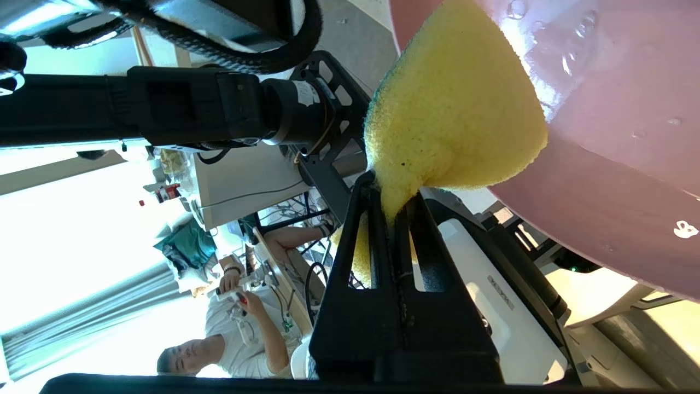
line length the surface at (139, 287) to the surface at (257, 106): 4706 mm
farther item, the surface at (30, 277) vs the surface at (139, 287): The surface at (139, 287)
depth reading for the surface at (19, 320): 3633 mm
